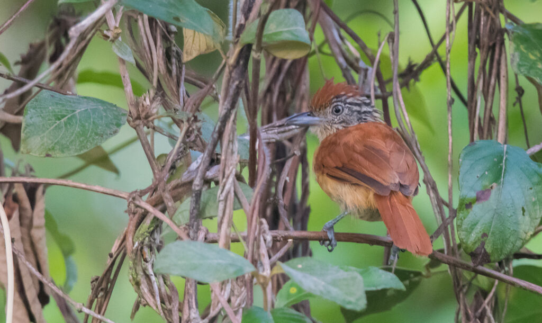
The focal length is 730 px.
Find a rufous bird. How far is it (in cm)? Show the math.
Pixel: (364, 166)
Endpoints: (320, 89), (416, 253)
Apparent span = √((416 - 320)² + (253 - 89)²) = 190 px
Actual span ≈ 13.6 cm
Depth = focal length × actual span / apparent span = 730 × 13.6 / 190 = 52.3 cm
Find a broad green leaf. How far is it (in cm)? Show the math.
Pixel: (67, 124)
Endpoints: (21, 131), (126, 116)
Apparent span = √((126 - 21)² + (131 - 116)²) = 106 px
Actual span ≈ 6.1 cm
Depth = focal length × actual span / apparent span = 730 × 6.1 / 106 = 42.0 cm
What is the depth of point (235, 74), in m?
0.366
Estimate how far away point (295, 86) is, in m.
0.594
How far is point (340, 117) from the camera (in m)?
0.633
